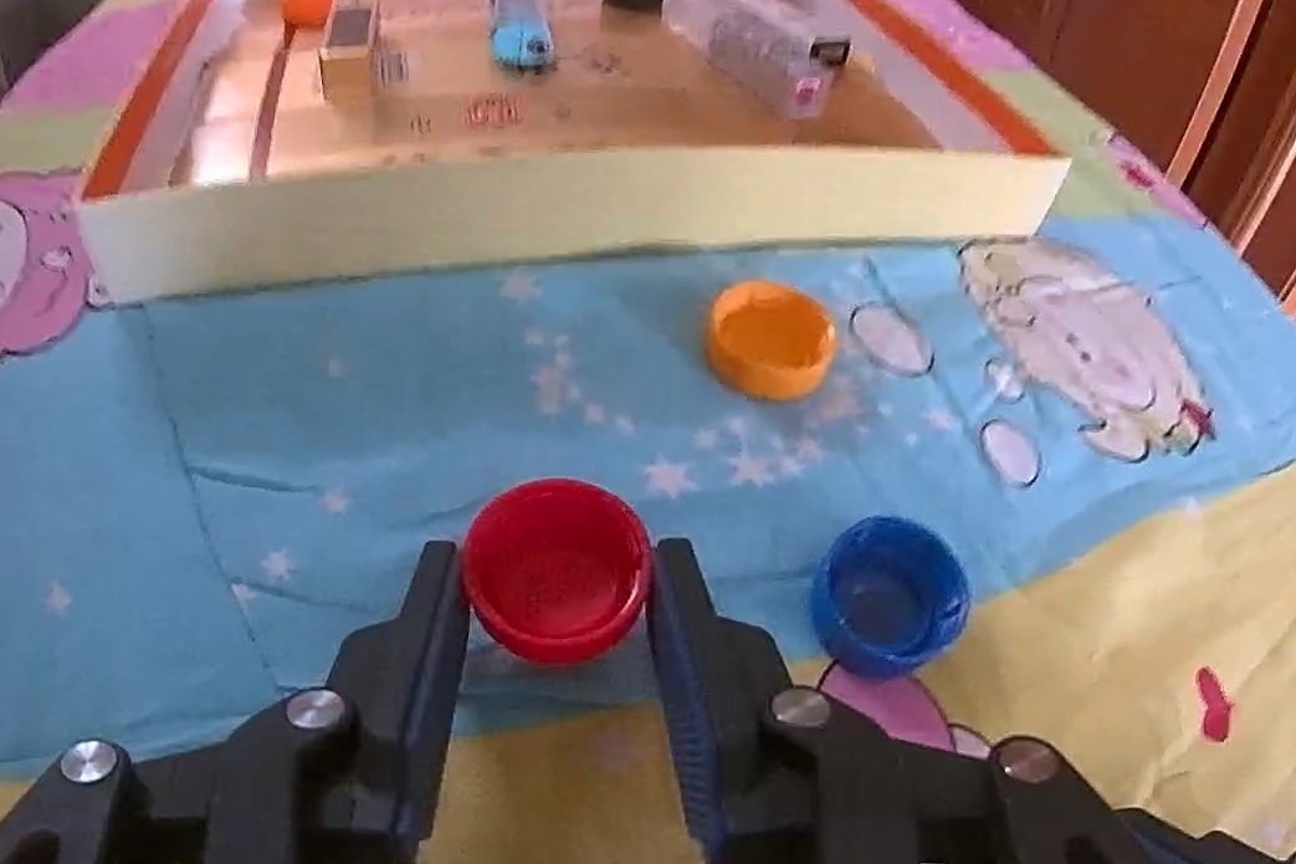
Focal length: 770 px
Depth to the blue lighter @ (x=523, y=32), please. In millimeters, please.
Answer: 265 millimeters.
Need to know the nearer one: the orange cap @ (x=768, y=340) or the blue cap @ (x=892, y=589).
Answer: The blue cap.
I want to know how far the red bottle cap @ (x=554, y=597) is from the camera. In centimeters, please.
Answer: The camera is 12.4 centimeters from the red bottle cap @ (x=554, y=597).
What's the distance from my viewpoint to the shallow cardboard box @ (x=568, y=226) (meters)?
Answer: Estimated at 0.192 meters.
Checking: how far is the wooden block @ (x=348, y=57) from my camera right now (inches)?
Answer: It's roughly 9.4 inches from the lens.
